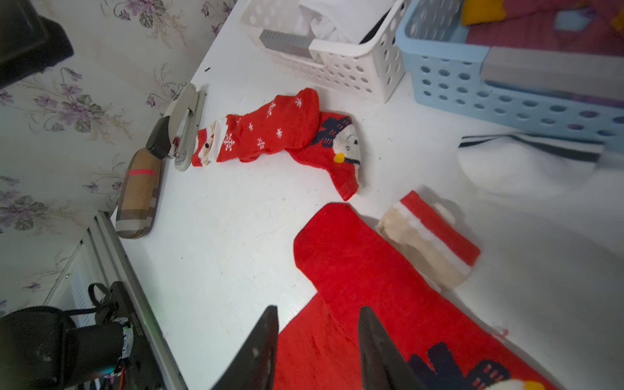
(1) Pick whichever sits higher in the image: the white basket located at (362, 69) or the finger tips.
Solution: In the image, the white basket located at (362, 69) appears higher than the finger tips.
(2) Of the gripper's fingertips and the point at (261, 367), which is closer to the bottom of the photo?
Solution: The point at (261, 367) is nearer the bottom of the photo than the gripper's fingertips.
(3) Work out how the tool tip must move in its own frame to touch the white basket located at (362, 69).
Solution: That's 1.7 in to the right, 3.7 in up and 6.7 in forward.
